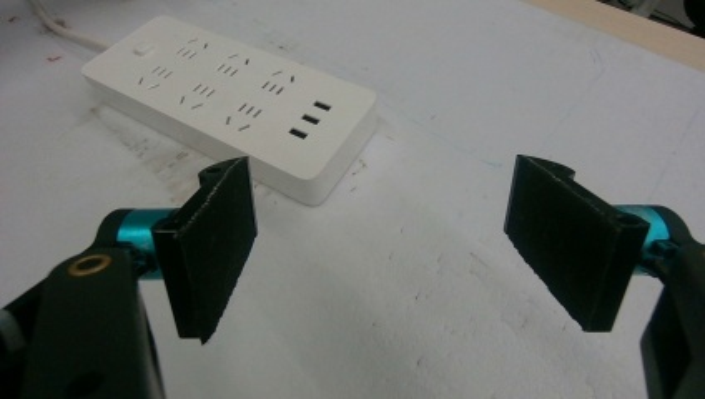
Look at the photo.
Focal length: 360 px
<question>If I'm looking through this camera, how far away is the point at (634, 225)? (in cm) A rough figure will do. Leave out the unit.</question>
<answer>7</answer>
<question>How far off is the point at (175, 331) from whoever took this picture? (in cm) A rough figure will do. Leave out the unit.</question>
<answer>19</answer>
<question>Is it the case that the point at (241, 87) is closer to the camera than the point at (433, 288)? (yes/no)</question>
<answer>No.</answer>
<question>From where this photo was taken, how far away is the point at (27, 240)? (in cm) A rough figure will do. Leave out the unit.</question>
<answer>23</answer>
